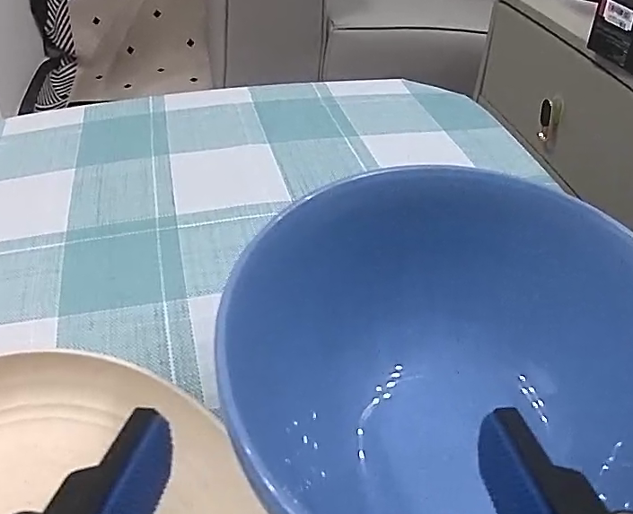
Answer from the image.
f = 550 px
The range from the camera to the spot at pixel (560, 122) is 664mm.
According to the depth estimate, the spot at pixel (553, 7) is 699mm from the camera.
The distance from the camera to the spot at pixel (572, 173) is 659mm.
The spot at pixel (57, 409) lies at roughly 213mm from the camera.
